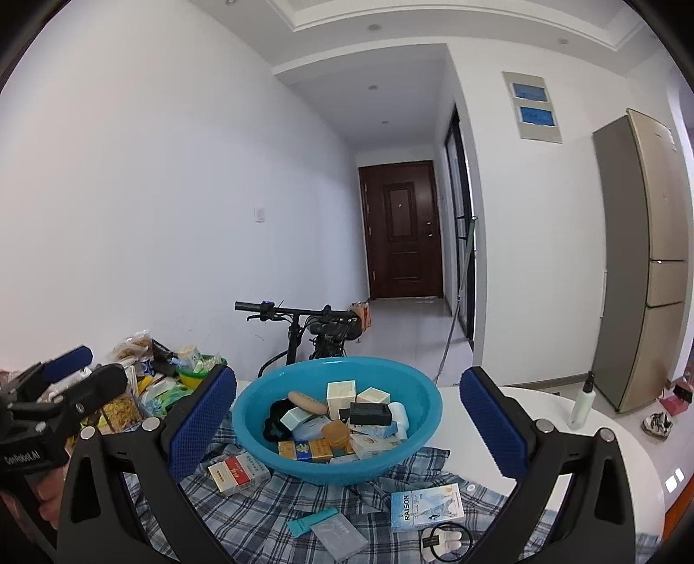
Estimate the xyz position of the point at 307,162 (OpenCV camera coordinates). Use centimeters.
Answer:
(-32.9, -109.3, 208.1)

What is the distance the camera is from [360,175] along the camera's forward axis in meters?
4.043

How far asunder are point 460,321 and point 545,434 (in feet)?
10.584

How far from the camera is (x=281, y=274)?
1693 millimetres

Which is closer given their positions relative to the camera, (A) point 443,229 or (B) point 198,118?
(B) point 198,118

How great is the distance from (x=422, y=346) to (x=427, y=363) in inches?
13.83

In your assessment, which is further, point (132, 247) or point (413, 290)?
point (413, 290)

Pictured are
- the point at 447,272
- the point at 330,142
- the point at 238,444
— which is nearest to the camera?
the point at 238,444

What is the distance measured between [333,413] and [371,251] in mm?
3923

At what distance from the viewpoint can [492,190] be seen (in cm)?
129.0

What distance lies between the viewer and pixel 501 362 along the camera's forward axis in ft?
4.878

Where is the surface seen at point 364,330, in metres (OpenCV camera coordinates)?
(0.214, 0.477, 3.102)

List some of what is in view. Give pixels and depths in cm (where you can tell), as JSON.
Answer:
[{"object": "red-and-white box", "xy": [236, 473], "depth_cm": 31.9}, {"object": "plaid cloth", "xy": [260, 516]}, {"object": "teal tube", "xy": [312, 522]}, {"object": "grey packet", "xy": [341, 537]}, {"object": "white table", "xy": [546, 408], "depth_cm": 39.6}, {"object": "light blue box", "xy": [427, 505], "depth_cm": 23.5}]

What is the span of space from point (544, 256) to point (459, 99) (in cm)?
114.2

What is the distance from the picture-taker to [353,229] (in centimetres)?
359.7

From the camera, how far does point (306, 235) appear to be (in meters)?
2.077

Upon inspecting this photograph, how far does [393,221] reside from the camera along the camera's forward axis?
160.79 inches

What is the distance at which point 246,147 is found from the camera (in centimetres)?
127.3
